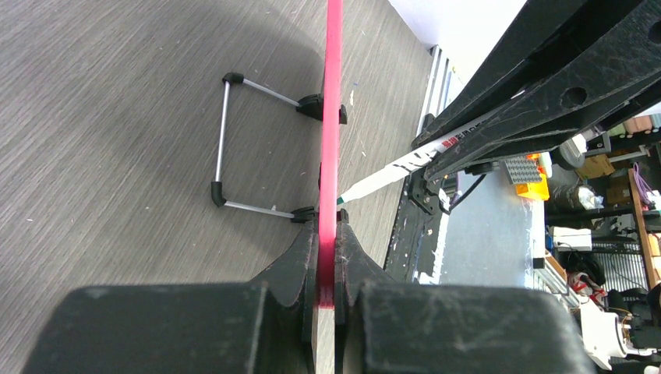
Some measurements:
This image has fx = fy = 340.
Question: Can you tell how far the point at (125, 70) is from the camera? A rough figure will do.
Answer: It's 0.31m away.

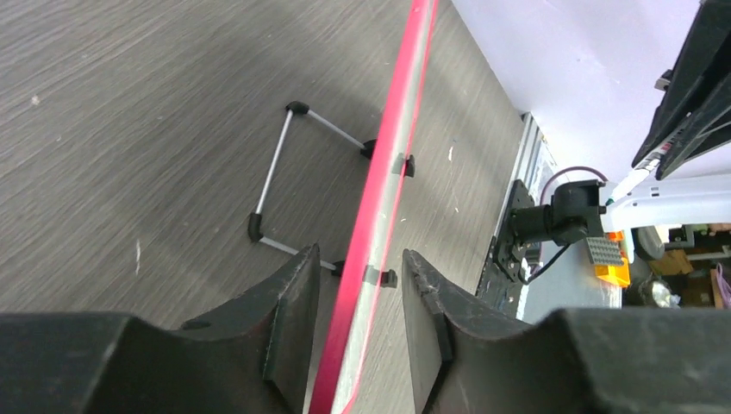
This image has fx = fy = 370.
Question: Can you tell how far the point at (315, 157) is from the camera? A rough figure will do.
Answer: It's 0.40m away.

